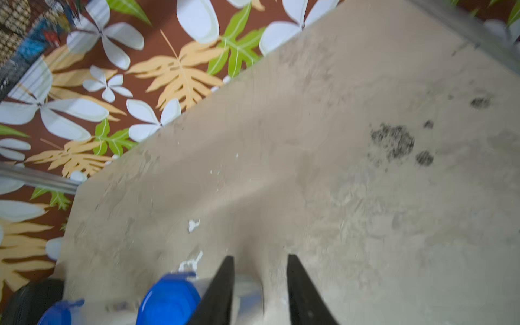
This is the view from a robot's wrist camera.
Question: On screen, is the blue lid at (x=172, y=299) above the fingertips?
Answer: no

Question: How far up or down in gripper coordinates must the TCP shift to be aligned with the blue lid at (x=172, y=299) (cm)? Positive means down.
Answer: 9.8

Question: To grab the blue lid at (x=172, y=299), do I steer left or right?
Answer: left

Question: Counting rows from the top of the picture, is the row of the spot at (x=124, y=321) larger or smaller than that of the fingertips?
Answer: larger

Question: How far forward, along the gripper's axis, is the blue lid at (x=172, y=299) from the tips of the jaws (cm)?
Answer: 3.7

